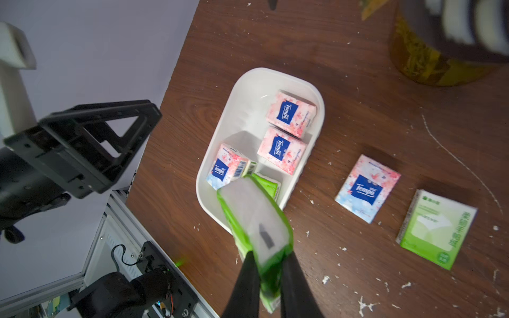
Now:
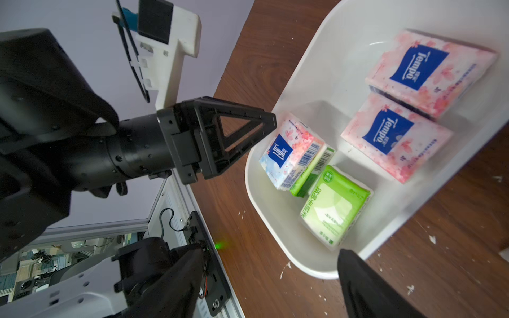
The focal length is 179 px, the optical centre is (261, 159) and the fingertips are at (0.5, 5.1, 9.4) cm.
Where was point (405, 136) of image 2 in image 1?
[288, 149]
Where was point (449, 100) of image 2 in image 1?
[302, 129]
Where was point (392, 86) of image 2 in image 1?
[278, 122]
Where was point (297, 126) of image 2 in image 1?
[228, 152]
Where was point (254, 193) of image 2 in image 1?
[206, 204]
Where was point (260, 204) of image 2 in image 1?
[212, 211]
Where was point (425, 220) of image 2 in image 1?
[307, 192]
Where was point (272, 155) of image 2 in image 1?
[215, 173]
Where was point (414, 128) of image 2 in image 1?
[290, 144]
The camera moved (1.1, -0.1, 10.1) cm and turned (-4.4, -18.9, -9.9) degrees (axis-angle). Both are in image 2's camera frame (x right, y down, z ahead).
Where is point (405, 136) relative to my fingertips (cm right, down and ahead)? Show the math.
In image 1: (288, 149)
Lens distortion: small
Corrected for the turn = (288, 149) rotated by (4.4, 18.9, 9.9) degrees = (357, 144)
Disparity in x = 357 − 405 = -48 px
Pixels from centre = 357 − 261 = 96 px
Depth = (focal length × move right − pixels from centre × move ahead) ÷ disparity = (179 × 1.1 − 96 × 10.1) ÷ (-48) = (196.9 − 969.6) ÷ (-48) = -772.7 ÷ (-48) = 16.1 cm
Right of the camera = (x − centre x) × depth ÷ focal length = (405 − 261) × 16.1 ÷ 179 = 13.0 cm
Down from the camera = (y − centre y) × depth ÷ focal length = (136 − 159) × 16.1 ÷ 179 = -2.1 cm
Offset = (right, down, depth) − fingertips = (13.0, -2.1, 16.1) − (0.5, 5.1, 9.4) = (12.5, -7.2, 6.7) cm
Would the fingertips close on that exact spot? no
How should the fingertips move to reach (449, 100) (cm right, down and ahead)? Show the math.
In image 1: (302, 129)
Lens distortion: small
Corrected for the turn = (302, 129) rotated by (4.4, 18.9, 9.9) degrees = (380, 123)
Disparity in x = 380 − 449 = -69 px
Pixels from centre = 380 − 261 = 119 px
Depth = (focal length × move right − pixels from centre × move ahead) ÷ disparity = (179 × 1.1 − 119 × 10.1) ÷ (-69) = (196.9 − 1201.9) ÷ (-69) = -1005 ÷ (-69) = 14.6 cm
Right of the camera ≈ 15.4 cm
Down from the camera ≈ -4.5 cm
Offset = (right, down, depth) − fingertips = (15.4, -4.5, 14.6) − (0.5, 5.1, 9.4) = (14.9, -9.6, 5.2) cm
Would the fingertips close on that exact spot? no
